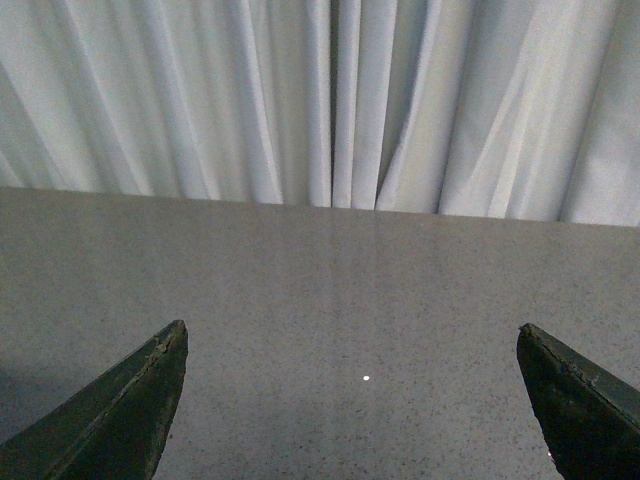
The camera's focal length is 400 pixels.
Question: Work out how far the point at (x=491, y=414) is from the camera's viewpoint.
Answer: Roughly 34.1 cm.

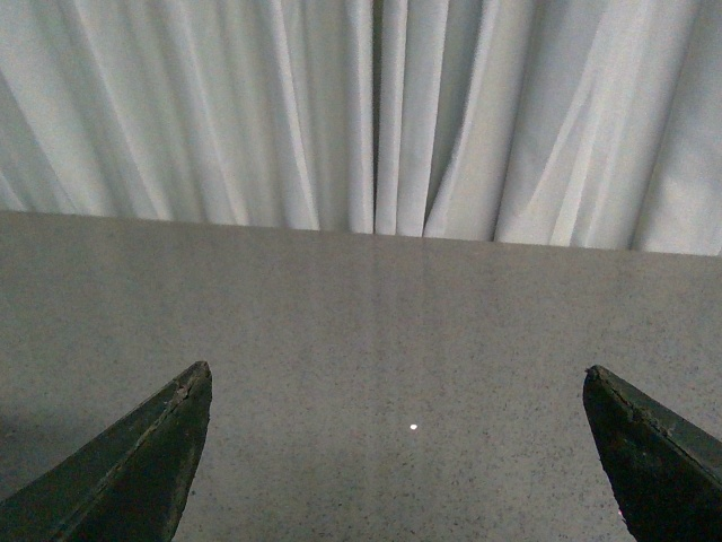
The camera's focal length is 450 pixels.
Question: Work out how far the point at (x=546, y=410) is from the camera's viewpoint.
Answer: Roughly 38.8 cm.

